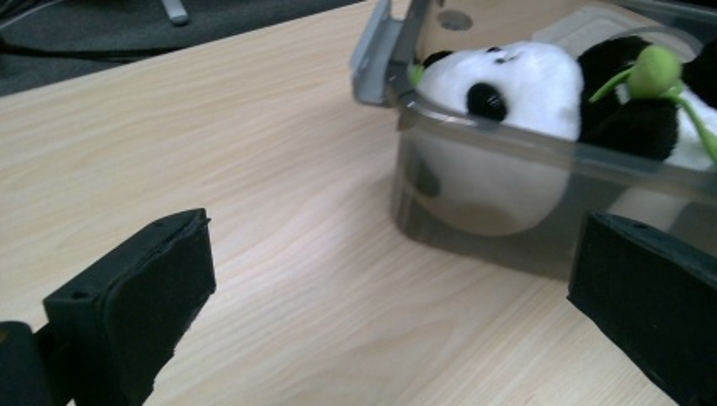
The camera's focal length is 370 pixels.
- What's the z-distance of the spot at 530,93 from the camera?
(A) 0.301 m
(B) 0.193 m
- (B) 0.193 m
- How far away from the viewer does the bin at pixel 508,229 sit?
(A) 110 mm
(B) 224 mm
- (B) 224 mm
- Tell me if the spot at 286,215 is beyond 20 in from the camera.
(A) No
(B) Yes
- (A) No
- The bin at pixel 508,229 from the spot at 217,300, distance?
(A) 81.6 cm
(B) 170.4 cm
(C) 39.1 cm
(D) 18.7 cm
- (D) 18.7 cm
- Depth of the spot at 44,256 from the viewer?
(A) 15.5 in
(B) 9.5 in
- (B) 9.5 in
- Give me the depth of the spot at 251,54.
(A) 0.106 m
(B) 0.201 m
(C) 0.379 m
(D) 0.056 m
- (C) 0.379 m
